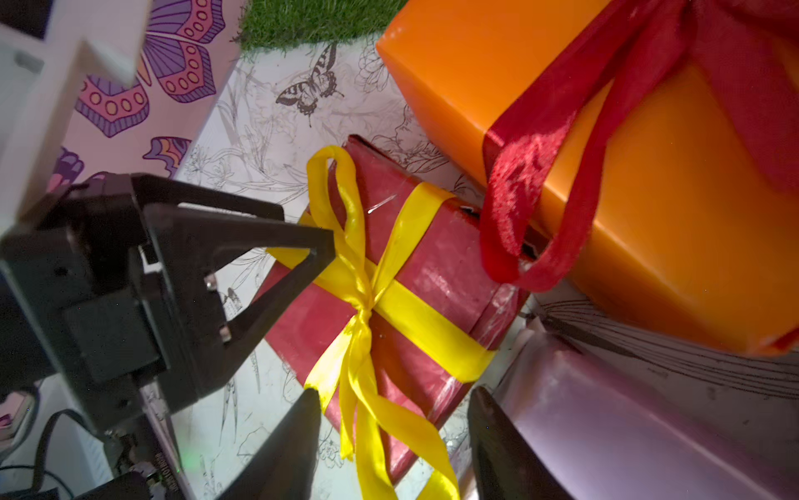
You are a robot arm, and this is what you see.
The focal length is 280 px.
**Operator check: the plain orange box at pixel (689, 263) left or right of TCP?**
That's right.

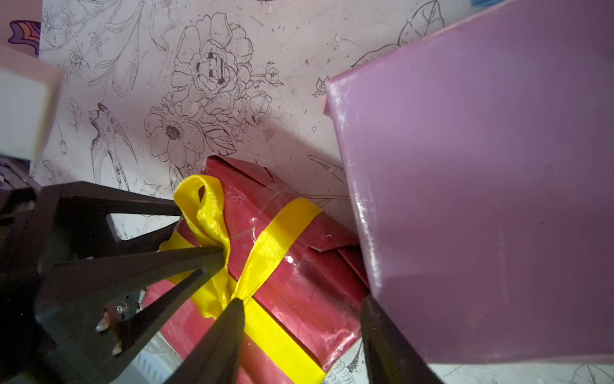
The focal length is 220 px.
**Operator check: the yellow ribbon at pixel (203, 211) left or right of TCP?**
That's left.

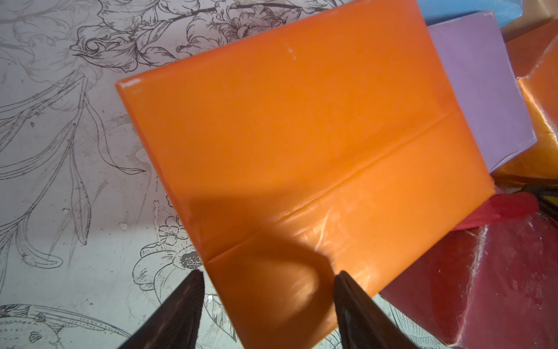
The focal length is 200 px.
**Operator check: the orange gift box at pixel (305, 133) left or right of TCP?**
That's right.

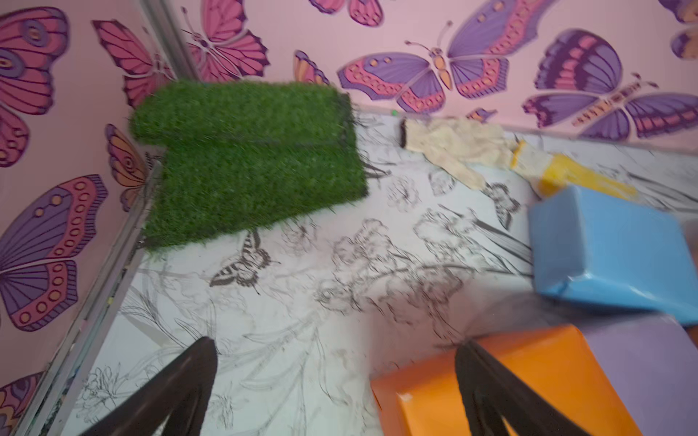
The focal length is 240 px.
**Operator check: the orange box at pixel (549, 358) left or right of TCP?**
That's right.

